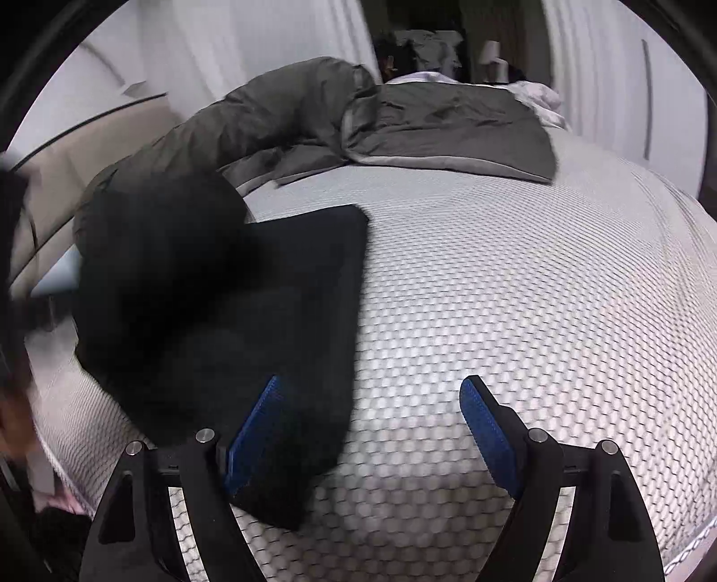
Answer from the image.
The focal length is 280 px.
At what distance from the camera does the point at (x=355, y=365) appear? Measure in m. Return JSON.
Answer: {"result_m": 0.150}
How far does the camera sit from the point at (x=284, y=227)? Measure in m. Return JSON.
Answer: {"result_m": 0.261}
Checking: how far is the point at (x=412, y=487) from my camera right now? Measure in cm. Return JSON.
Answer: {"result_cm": 9.7}
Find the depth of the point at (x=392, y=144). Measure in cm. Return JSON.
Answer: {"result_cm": 46.5}
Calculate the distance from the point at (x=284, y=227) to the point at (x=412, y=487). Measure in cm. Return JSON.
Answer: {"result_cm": 25.0}
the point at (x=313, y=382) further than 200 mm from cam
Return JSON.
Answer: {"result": false}
